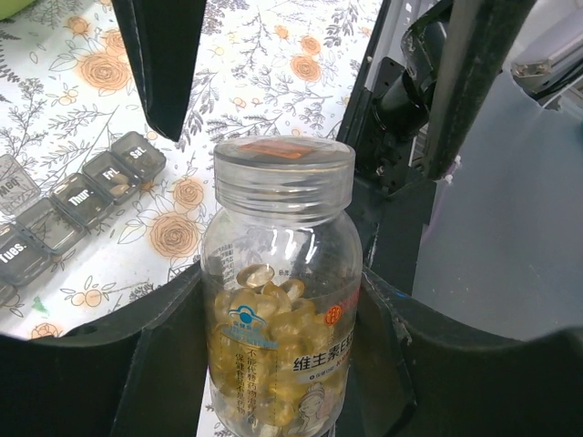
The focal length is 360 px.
I'd like to know the distance between the point at (x=75, y=150) and the point at (x=428, y=204). (in millimeters) Answer: 372 millimeters.
Is the bottle at (x=278, y=228) at less than 40 millimeters from the camera? Yes or no? Answer: No.
how far is it the point at (x=275, y=157) to the bottle at (x=278, y=228)
(in millimeters) Answer: 18 millimeters.
